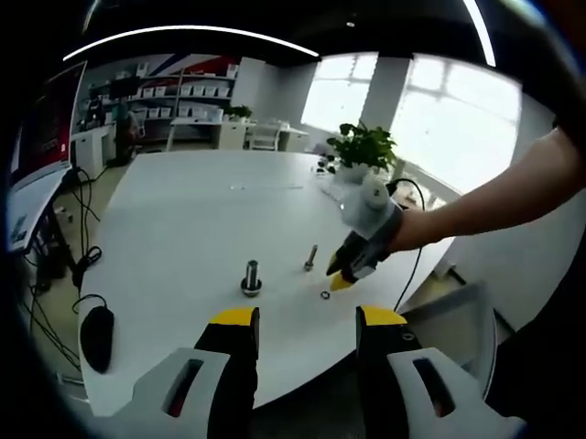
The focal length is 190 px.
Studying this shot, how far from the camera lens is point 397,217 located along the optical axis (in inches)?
9.77

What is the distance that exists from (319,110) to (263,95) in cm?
210.9

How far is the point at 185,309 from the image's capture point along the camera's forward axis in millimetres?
241

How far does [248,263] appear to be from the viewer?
0.922 feet

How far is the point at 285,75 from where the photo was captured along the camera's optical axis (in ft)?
14.356

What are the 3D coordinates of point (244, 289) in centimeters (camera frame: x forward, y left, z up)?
(29.6, 10.1, -11.0)

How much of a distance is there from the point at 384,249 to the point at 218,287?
0.278 meters

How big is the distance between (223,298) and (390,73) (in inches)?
131.43

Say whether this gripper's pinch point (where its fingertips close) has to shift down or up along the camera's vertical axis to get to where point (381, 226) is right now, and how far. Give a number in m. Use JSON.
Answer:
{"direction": "up", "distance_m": 0.046}

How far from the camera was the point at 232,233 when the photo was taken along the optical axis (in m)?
0.433

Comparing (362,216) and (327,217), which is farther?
(327,217)

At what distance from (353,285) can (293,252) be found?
0.153m

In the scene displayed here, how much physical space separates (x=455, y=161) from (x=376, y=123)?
1.298 m

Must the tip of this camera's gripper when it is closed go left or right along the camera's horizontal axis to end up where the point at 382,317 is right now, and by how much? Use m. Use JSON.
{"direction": "right", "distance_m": 0.044}

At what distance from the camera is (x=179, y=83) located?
314.7 cm

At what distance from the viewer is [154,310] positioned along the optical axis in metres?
0.213

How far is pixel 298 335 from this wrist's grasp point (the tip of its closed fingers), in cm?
18.8

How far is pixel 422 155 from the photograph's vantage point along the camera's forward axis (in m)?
2.196

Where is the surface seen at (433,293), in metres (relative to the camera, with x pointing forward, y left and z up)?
(1.586, -1.323, -0.727)

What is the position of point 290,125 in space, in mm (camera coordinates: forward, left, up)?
(4455, 368, 2450)

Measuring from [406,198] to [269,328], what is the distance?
1155 millimetres

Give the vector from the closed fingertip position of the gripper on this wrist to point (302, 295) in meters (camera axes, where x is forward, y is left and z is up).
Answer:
(0.211, 0.002, -0.082)

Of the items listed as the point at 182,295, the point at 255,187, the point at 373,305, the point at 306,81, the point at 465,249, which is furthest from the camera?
the point at 306,81

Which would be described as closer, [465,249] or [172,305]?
[172,305]

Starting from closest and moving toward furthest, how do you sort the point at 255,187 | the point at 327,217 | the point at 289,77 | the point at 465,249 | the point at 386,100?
the point at 327,217, the point at 255,187, the point at 465,249, the point at 386,100, the point at 289,77

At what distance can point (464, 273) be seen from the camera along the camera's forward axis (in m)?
1.791

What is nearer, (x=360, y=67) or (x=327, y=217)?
(x=327, y=217)
